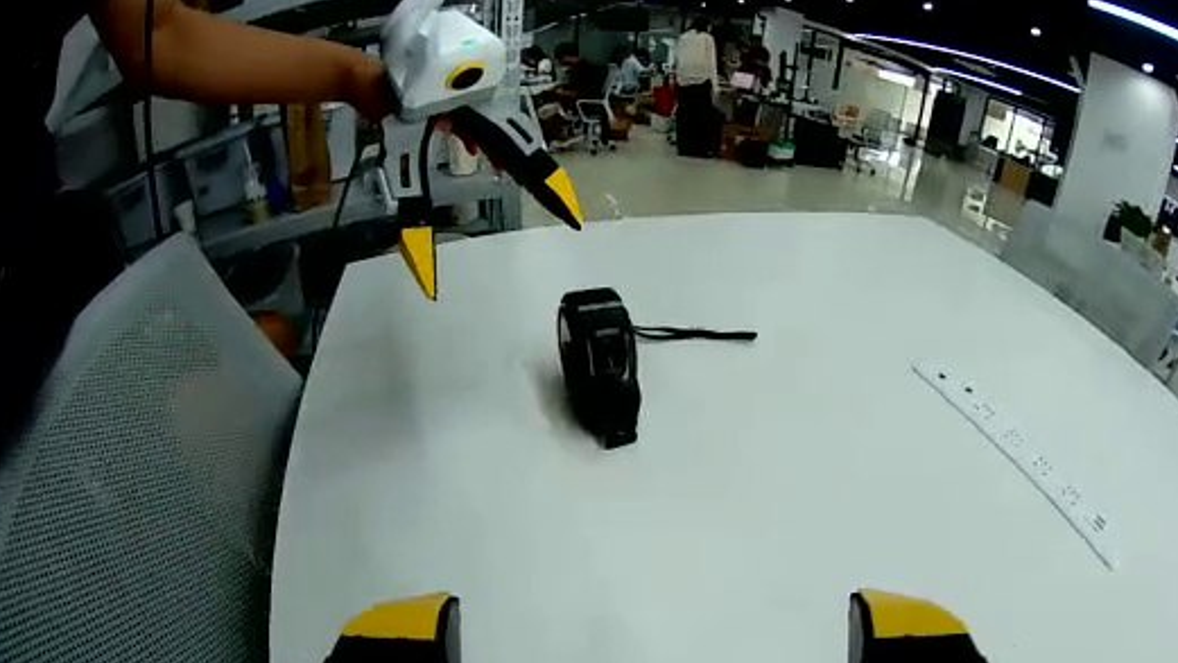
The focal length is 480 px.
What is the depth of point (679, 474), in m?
0.318
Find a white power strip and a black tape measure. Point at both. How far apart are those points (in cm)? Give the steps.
White power strip: pixel (959, 392), depth ≈ 41.6 cm
Black tape measure: pixel (593, 324), depth ≈ 31.8 cm
Difference across the image ≈ 35.5 cm
Depth difference = 41.6 − 31.8 = 9.8 cm
Total distance = √(difference across the image² + depth difference²) = √(35.5² + 9.8²) = 36.8 cm
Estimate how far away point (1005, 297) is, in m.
0.643
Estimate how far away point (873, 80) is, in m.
4.584
